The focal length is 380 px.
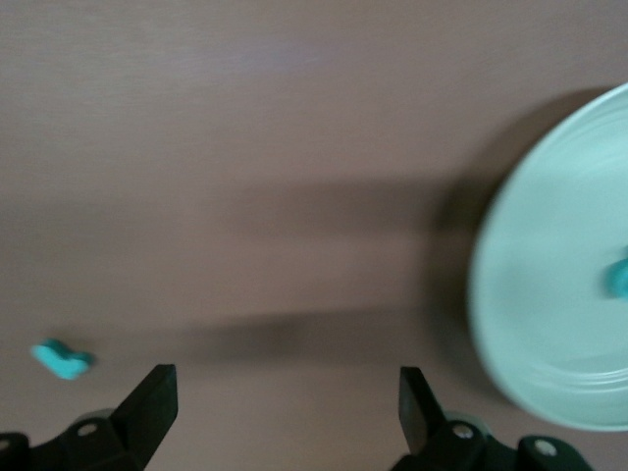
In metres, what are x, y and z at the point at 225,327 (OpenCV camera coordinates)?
(-0.052, 0.052, 0.218)

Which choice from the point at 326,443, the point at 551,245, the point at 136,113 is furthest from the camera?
the point at 326,443

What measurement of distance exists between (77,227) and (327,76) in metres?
0.151

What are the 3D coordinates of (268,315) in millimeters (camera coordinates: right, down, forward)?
(-28, 45, 217)

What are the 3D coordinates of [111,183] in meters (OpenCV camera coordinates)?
(-0.105, -0.028, 0.194)

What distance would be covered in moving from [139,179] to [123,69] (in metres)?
0.053

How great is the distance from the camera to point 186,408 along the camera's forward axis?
0.231m

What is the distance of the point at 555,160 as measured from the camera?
0.627 ft

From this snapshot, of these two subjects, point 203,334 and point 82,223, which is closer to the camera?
point 82,223

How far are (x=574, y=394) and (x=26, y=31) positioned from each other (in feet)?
1.144

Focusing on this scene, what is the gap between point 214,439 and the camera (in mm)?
237

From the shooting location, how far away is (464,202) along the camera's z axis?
0.205 m

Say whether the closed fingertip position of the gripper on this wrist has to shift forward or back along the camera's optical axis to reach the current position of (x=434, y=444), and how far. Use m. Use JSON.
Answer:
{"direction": "back", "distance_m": 0.066}

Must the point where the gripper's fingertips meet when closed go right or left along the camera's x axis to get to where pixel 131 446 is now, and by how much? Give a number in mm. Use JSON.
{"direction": "left", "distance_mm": 45}

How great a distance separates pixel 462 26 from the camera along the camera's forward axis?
183mm

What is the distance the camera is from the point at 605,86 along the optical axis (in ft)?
0.633

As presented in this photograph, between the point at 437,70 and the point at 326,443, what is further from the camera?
the point at 326,443

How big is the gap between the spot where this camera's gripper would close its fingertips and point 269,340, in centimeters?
6.0

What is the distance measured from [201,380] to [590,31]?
27.9 cm

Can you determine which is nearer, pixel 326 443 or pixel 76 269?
pixel 76 269

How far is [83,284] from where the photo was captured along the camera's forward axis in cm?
20.7

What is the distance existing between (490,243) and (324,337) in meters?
0.104

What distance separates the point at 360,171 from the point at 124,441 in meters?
0.152

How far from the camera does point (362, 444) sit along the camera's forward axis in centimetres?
24.3

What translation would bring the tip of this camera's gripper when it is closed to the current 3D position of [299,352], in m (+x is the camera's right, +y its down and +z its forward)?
(0.001, 0.009, 0.061)

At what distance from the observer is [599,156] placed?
195 millimetres

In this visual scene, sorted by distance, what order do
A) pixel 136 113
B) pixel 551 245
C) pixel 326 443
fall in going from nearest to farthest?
pixel 136 113
pixel 551 245
pixel 326 443
